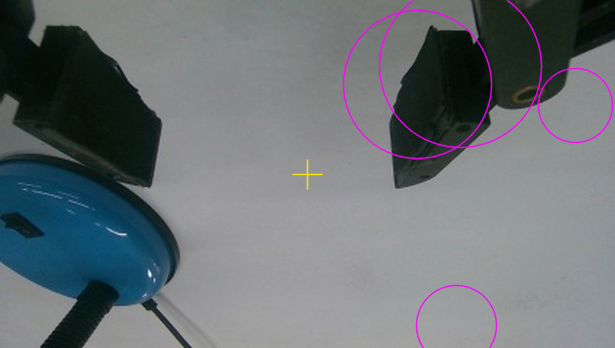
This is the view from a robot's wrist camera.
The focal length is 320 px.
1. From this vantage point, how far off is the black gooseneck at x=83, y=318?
217 mm
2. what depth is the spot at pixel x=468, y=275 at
209 mm
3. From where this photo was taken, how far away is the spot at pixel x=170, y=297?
286 mm
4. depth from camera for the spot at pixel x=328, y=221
195 mm
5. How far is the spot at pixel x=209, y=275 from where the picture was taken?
251 mm
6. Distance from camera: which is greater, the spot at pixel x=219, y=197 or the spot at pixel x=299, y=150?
the spot at pixel x=219, y=197
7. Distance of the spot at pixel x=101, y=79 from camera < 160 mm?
yep
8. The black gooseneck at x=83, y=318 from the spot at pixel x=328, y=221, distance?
185 mm
